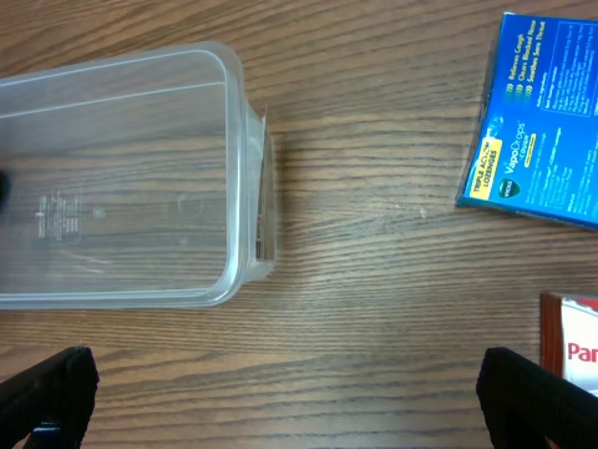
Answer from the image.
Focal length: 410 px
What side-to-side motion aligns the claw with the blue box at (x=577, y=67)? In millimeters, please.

Right by 163 millimeters.

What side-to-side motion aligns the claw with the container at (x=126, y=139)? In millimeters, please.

Left by 128 millimeters.

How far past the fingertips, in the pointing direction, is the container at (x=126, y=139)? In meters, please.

0.25 meters.

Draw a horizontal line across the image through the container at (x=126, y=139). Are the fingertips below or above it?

Below.

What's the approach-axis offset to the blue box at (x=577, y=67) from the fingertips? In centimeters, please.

17 centimeters.

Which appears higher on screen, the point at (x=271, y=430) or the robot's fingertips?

The robot's fingertips.

